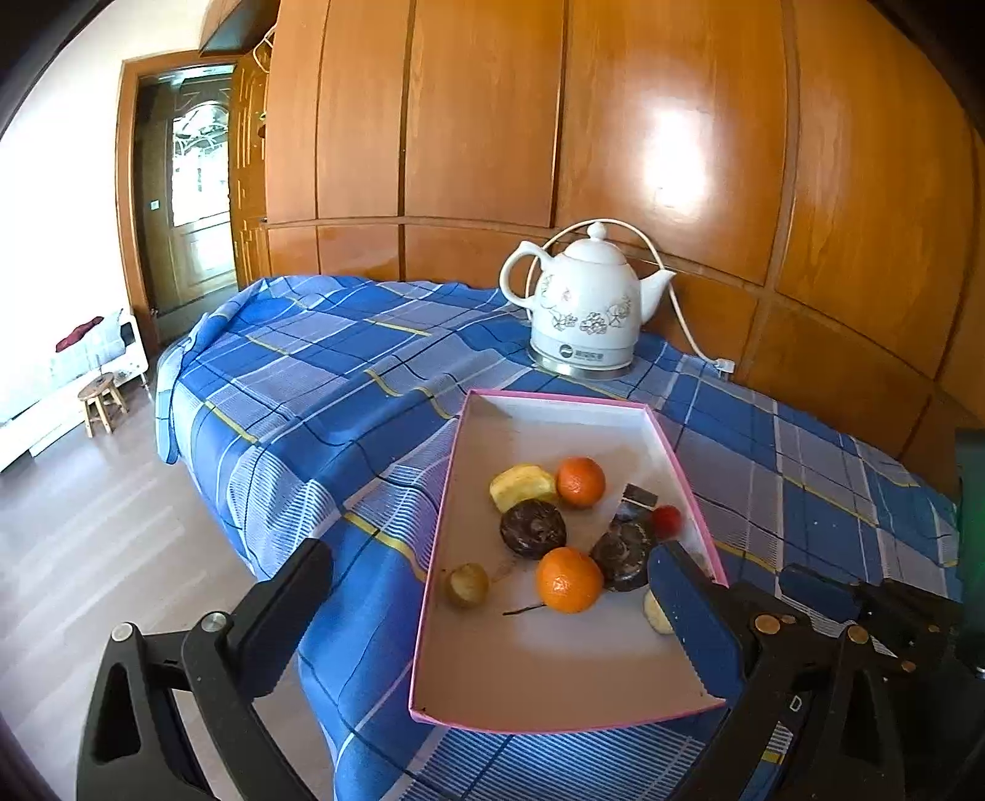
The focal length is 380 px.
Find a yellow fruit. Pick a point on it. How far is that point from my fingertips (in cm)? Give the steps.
Where the fingertips would meet: at (489, 529), depth: about 13.1 cm
Yellow fruit: at (524, 482), depth: about 27.7 cm
Forward = object depth - fingertip depth = 27.7 - 13.1 = 14.6 cm
Right of the fingertips: about 2.6 cm
Down from the fingertips: about 0.4 cm
Distance = sqrt(forward^2 + right^2 + down^2) = sqrt(14.6^2 + 2.6^2 + 0.4^2) = 14.8 cm
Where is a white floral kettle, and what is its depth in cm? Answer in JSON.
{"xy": [590, 304], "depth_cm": 42.7}
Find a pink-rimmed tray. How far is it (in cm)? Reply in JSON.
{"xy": [538, 671], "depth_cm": 18.2}
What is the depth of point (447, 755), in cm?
15.2
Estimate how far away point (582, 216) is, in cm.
56.2
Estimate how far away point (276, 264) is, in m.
1.15
